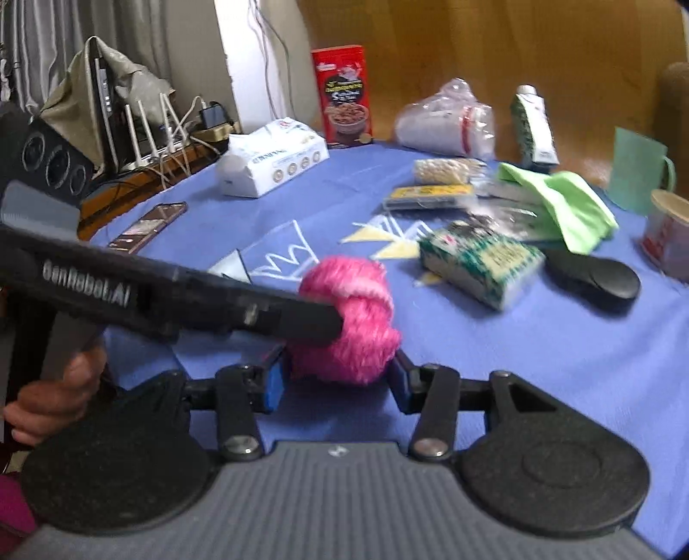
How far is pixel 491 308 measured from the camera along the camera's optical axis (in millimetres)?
198

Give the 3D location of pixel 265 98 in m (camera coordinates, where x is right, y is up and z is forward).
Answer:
(-0.186, 0.477, 0.747)

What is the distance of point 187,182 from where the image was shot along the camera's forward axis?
1.844 feet

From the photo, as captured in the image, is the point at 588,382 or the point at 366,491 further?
the point at 588,382

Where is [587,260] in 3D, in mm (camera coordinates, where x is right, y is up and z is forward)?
(192, 13, 190)

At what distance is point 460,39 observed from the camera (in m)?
0.40

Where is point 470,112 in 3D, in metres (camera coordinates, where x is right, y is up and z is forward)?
(0.199, 0.243, 0.399)

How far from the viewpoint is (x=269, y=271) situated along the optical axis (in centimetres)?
27.5

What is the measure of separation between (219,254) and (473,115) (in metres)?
0.39

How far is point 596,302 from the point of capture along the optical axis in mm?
177

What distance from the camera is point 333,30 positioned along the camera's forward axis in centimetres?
53.7

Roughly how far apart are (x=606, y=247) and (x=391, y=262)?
0.21 m

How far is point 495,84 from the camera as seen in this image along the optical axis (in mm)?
415

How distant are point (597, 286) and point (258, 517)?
0.24m

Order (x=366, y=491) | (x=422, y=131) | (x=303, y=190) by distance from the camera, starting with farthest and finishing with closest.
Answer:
(x=422, y=131)
(x=303, y=190)
(x=366, y=491)

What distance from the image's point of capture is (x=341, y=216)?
333 mm

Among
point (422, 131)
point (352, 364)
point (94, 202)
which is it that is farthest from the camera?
point (94, 202)

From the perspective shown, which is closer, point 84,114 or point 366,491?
point 366,491

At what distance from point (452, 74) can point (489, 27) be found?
0.393 ft

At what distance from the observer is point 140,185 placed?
0.64 meters

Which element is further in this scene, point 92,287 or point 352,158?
point 352,158

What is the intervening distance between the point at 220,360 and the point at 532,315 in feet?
0.68

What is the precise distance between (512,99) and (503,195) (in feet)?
0.93
